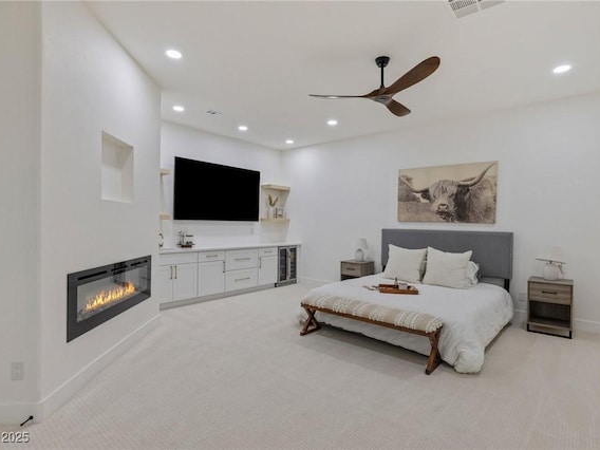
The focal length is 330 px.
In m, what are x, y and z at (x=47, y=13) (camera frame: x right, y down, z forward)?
(-1.55, -1.30, 2.06)

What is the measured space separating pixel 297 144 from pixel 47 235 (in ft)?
16.4

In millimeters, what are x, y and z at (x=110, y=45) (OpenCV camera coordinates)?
(-1572, -1486, 2785)

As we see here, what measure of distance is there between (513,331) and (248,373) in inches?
123

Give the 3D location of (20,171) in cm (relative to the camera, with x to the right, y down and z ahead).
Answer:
(-168, -32, 203)

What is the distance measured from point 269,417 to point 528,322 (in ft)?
10.9

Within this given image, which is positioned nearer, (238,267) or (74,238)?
(74,238)

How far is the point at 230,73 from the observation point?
343cm

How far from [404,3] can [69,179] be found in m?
2.61

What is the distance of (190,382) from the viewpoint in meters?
2.57

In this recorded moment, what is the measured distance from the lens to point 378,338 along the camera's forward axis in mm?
3256

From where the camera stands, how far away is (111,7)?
2.45 m

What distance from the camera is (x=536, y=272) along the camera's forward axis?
411 cm

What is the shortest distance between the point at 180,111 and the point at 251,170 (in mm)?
1996

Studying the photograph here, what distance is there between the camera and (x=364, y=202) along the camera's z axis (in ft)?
19.1

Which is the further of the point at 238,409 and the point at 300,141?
the point at 300,141

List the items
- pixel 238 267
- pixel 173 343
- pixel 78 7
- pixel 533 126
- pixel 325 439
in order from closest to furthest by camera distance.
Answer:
pixel 325 439
pixel 78 7
pixel 173 343
pixel 533 126
pixel 238 267

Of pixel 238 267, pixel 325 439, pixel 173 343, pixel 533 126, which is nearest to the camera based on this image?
pixel 325 439

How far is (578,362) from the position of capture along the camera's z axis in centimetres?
294

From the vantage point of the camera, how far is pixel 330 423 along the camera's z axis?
2060 millimetres

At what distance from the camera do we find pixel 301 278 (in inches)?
266

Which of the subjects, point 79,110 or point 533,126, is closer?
point 79,110

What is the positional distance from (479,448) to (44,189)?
295 centimetres
